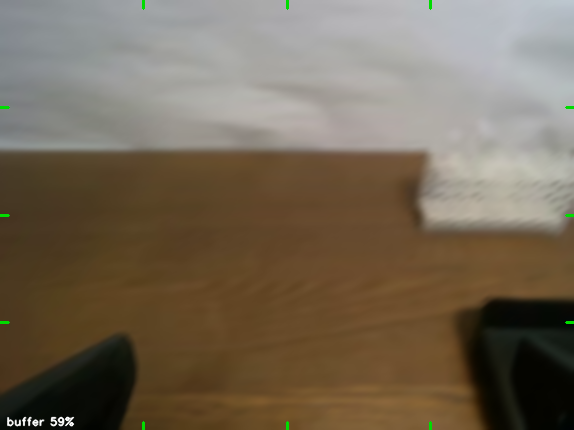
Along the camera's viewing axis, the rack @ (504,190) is 45.0 centimetres out.
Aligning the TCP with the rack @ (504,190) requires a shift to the right.
